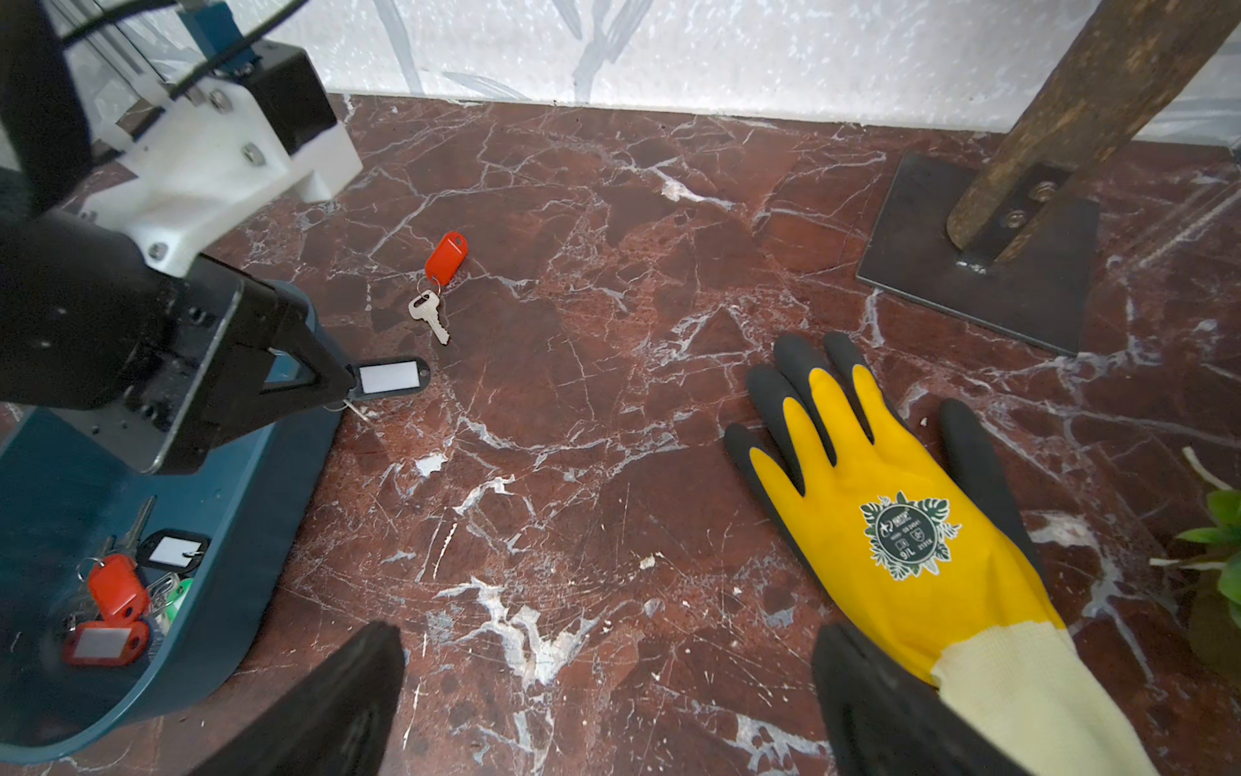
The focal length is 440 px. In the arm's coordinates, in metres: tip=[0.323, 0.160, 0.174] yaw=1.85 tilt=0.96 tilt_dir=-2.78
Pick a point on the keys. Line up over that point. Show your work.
Keys: at (114, 599)
Where the gripper would land: (643, 642)
Gap right in the image ~ -0.327 m
Gap up in the image ~ 0.020 m
Image right, in the arm's axes = (cos(yaw), sin(yaw)) = (cos(1.85), sin(1.85)) = (-0.276, 0.961)
Image up, in the arm's axes = (-sin(yaw), cos(yaw)) = (-0.961, -0.276)
Move = gap right * image right + gap up * image up = -0.327 * (-0.276, 0.961) + 0.020 * (-0.961, -0.276) = (0.071, -0.320) m
Target = tip + move = (0.323, 0.160) + (0.071, -0.320) = (0.394, -0.160) m
Length of the move = sqrt(0.071**2 + (-0.320)**2) = 0.328 m
Lined up already (within 0.02 m)? 0.328 >= 0.02, so no
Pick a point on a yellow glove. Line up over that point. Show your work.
Yellow glove: at (900, 525)
Where the gripper would land: (643, 642)
Gap right in the image ~ 0.138 m
Gap up in the image ~ 0.052 m
Image right, in the arm's axes = (cos(yaw), sin(yaw)) = (cos(1.85), sin(1.85)) = (-0.276, 0.961)
Image up, in the arm's axes = (-sin(yaw), cos(yaw)) = (-0.961, -0.276)
Move = gap right * image right + gap up * image up = 0.138 * (-0.276, 0.961) + 0.052 * (-0.961, -0.276) = (-0.088, 0.118) m
Target = tip + move = (0.323, 0.160) + (-0.088, 0.118) = (0.235, 0.278) m
Length of the move = sqrt((-0.088)**2 + 0.118**2) = 0.147 m
Lined up already (within 0.02 m)? 0.147 >= 0.02, so no
